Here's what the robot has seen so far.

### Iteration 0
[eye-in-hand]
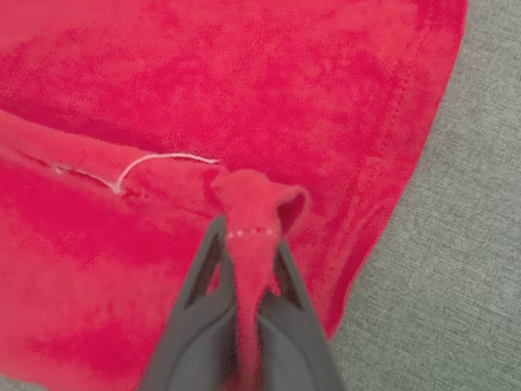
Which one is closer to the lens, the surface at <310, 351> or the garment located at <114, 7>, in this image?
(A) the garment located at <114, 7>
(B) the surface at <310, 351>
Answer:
B
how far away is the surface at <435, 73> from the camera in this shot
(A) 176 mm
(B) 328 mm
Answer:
A
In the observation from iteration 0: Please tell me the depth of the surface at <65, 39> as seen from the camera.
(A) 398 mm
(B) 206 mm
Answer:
B

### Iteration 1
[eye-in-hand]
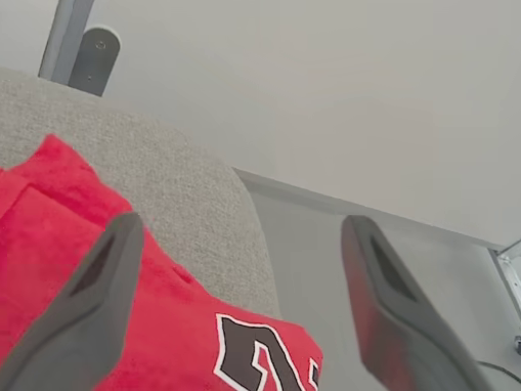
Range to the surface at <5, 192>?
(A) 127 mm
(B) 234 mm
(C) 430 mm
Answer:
B
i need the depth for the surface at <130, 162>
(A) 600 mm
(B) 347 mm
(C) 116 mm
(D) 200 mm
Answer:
B
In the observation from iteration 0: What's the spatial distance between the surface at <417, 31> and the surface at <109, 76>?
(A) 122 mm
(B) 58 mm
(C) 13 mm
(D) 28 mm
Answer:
A

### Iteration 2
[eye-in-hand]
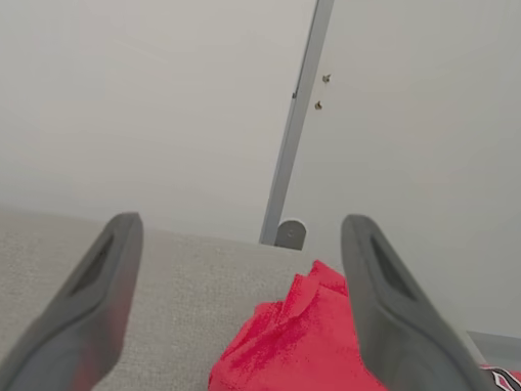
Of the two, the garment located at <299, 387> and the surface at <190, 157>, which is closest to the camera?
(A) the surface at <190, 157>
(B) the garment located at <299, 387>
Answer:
B
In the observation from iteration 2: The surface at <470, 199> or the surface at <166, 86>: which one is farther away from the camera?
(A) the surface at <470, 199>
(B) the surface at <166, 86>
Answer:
A
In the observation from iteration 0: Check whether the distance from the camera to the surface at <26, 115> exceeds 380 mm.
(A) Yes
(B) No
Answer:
B
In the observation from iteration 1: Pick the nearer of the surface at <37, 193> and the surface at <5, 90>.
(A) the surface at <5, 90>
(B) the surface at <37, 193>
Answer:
B
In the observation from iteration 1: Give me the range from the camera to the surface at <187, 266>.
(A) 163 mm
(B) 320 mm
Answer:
B
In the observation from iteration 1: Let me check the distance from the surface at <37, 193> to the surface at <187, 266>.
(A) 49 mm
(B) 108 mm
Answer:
B
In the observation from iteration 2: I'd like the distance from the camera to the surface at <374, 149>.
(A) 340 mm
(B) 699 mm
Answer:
B
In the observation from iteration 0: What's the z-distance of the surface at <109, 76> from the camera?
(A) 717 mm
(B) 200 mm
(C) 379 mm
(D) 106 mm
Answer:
B
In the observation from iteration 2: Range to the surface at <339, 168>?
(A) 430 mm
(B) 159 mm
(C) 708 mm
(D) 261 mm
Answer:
C
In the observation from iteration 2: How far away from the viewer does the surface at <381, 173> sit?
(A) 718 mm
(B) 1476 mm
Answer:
A
